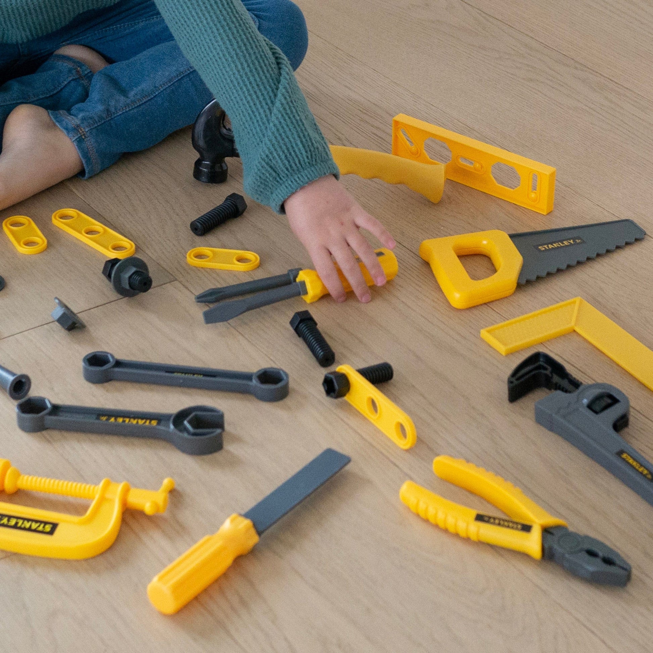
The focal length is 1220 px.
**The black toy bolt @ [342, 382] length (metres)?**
Approximately 0.058 m

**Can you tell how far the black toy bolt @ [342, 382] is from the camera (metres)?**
Approximately 0.968 m

